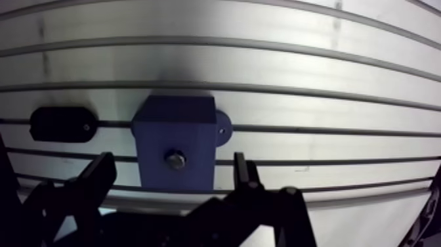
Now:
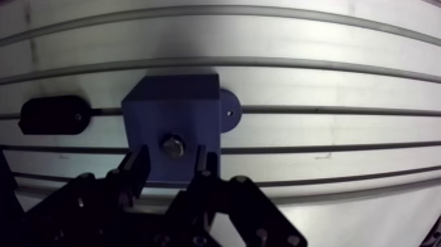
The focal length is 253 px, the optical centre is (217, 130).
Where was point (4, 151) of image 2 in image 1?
[8, 153]
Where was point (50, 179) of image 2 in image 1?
[53, 180]
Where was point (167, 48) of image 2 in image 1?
[171, 72]
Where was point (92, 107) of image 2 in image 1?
[99, 119]
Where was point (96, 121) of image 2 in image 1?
[102, 131]
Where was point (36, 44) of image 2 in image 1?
[48, 58]
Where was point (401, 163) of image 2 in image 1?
[374, 177]
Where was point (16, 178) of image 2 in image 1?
[18, 179]
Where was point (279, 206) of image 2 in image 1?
hidden
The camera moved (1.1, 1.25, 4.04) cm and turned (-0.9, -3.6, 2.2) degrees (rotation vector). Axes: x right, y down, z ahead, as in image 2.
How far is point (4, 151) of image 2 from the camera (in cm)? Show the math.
In image 1: (8, 153)
Lens distortion: too large to triangulate
Depth: about 28.1 cm
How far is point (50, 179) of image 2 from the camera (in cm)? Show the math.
In image 1: (53, 180)
Lens distortion: too large to triangulate
Depth: about 30.5 cm
